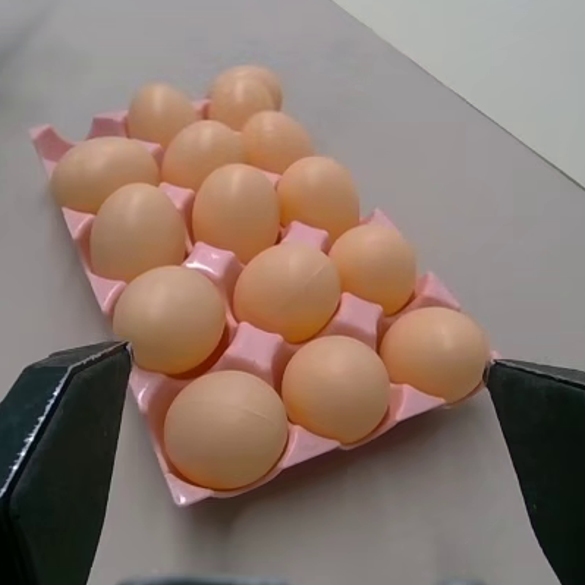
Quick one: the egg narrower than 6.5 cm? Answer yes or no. yes
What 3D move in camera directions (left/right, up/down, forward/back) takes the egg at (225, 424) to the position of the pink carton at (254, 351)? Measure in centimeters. right by 0.8, up by 2.2, forward by 3.2
